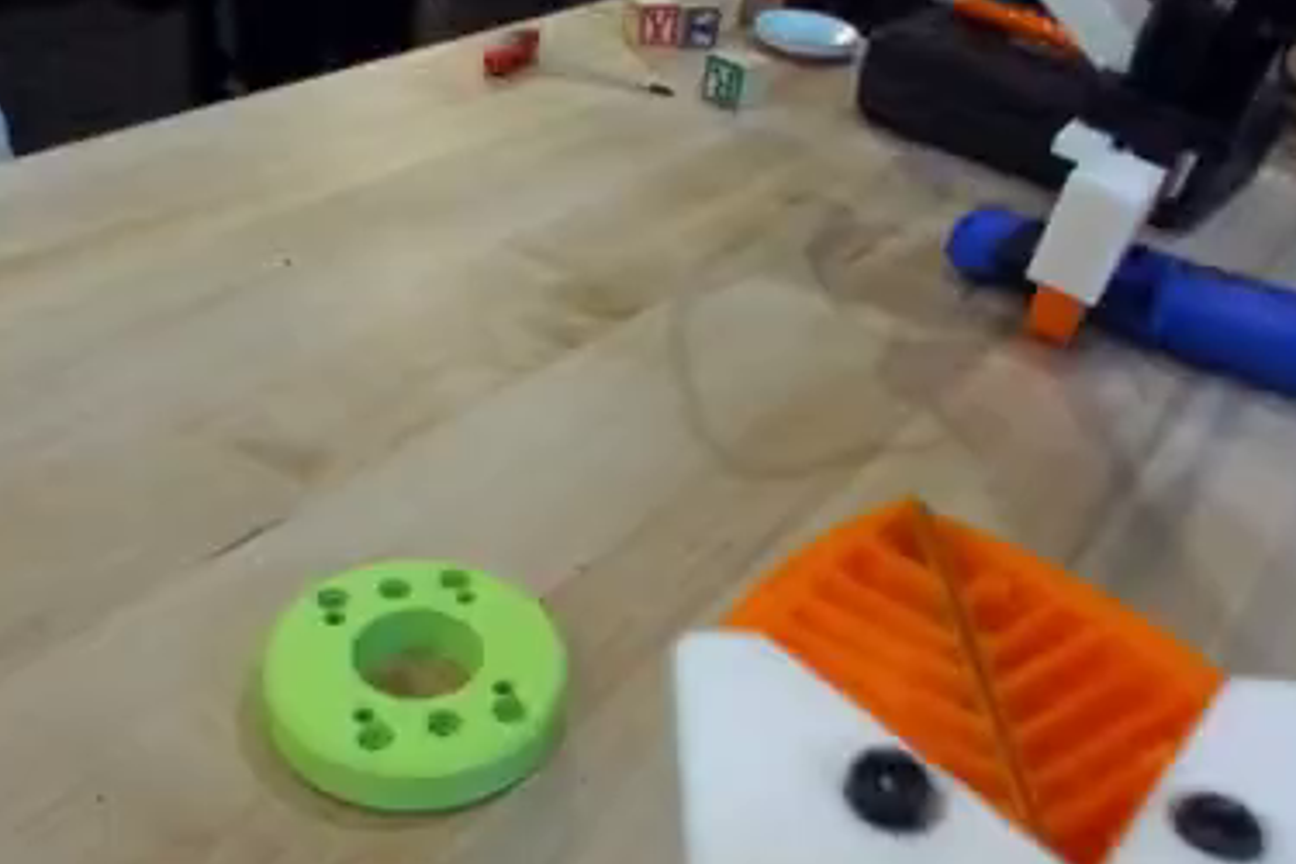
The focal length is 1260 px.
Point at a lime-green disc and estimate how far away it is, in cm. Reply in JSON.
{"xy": [409, 682], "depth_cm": 38.1}
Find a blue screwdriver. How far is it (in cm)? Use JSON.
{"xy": [1232, 323], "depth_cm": 58.8}
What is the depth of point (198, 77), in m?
2.850
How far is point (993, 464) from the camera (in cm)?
52.5
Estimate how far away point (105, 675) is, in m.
0.375
